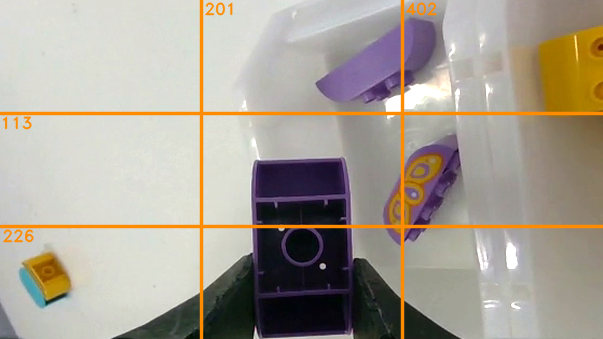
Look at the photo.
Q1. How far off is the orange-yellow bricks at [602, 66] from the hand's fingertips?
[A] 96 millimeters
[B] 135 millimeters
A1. B

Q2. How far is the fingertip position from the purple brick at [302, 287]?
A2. 14 millimeters

